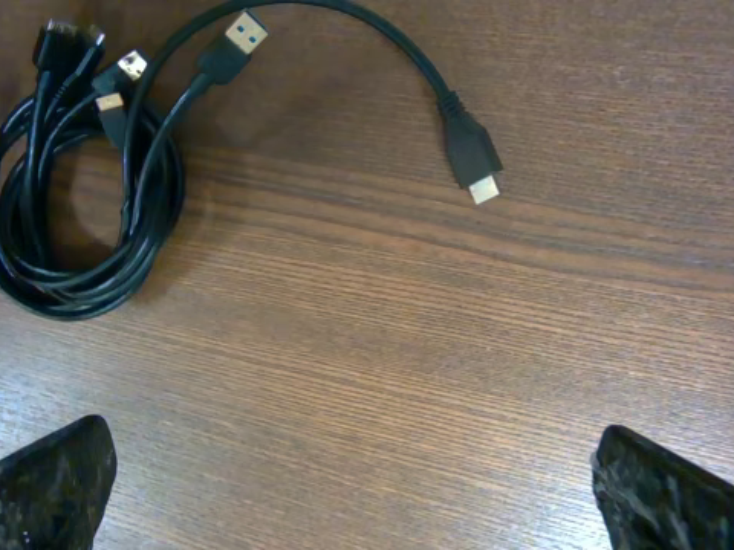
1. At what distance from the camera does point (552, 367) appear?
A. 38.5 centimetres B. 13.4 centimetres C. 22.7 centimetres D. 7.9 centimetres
C
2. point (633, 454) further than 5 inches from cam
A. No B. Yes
A
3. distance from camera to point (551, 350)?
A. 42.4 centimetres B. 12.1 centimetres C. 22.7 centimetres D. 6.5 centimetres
C
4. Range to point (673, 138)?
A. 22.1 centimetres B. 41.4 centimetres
A
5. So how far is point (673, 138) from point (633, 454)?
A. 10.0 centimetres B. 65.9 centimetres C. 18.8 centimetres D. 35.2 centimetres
C
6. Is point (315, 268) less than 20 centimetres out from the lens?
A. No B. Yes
A
